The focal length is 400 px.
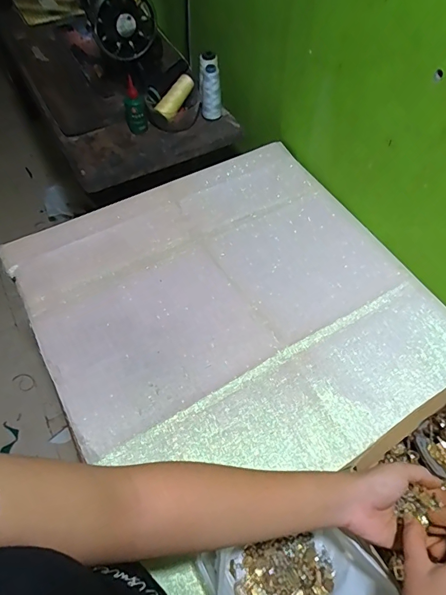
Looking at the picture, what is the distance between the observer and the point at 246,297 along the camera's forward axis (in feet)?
2.25

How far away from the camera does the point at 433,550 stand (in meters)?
0.36

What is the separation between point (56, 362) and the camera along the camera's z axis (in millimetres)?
606

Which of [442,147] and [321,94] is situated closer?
[442,147]

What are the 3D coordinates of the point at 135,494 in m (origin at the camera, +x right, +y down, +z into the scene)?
(-0.068, 0.155, 0.316)

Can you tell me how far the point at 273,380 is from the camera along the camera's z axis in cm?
60.2

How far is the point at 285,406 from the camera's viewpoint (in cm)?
57.9

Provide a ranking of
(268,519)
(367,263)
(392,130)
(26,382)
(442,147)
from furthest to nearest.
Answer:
1. (26,382)
2. (367,263)
3. (392,130)
4. (442,147)
5. (268,519)

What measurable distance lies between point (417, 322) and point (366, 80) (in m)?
0.40

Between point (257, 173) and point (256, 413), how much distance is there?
1.661ft

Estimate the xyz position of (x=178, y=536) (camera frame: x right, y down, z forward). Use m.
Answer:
(-0.036, 0.194, 0.325)

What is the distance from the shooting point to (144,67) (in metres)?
0.99

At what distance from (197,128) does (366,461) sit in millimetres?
813

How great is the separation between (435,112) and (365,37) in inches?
6.65

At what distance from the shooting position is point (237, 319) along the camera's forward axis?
2.161ft

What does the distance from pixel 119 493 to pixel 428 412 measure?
357 millimetres

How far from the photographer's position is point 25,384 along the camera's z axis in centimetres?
139.0

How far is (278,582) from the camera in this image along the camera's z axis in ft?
1.49

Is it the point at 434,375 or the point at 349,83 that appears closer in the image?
the point at 434,375

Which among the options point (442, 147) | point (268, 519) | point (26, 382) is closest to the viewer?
point (268, 519)

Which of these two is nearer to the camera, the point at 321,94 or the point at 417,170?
the point at 417,170

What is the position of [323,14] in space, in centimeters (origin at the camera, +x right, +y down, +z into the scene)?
(16.5, -46.4, 65.9)

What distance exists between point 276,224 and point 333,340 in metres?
0.26
